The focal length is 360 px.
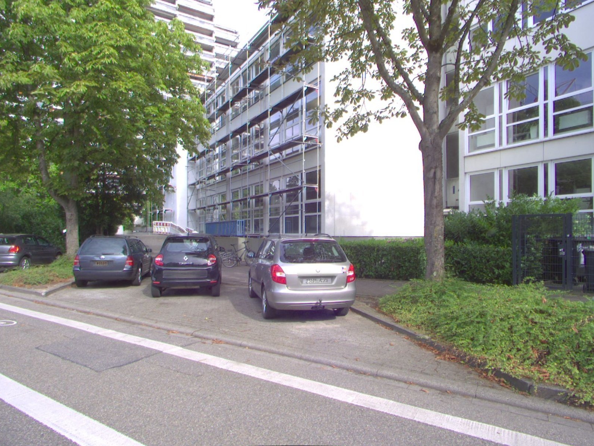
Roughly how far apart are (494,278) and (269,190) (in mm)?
12458

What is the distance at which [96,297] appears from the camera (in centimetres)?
859

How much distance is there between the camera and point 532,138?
607 inches

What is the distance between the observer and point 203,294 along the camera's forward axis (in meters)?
9.40

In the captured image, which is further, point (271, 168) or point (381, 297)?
point (271, 168)

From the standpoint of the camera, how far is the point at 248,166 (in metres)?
22.9

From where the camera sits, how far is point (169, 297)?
881 centimetres

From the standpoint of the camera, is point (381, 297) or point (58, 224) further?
point (58, 224)

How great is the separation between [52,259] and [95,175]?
4.19 m

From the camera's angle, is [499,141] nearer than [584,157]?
No

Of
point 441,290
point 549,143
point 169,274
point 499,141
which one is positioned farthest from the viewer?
point 499,141

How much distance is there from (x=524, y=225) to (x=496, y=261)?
1.13m

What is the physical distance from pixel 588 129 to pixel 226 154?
876 inches

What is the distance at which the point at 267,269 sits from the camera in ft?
21.3

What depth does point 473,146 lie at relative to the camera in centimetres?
1785

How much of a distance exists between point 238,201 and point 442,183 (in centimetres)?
1672

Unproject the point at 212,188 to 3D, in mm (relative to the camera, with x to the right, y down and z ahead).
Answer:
(-6461, -2517, 27837)

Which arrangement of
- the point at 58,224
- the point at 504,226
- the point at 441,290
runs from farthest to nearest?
the point at 58,224 > the point at 504,226 > the point at 441,290

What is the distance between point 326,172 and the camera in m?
15.4

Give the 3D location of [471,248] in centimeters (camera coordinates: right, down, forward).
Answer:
(487, 68, 1024)

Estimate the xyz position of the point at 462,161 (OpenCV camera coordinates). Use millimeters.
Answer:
(7968, -2841, 17726)

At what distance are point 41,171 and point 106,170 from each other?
4591mm

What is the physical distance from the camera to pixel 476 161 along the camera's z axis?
56.2 feet
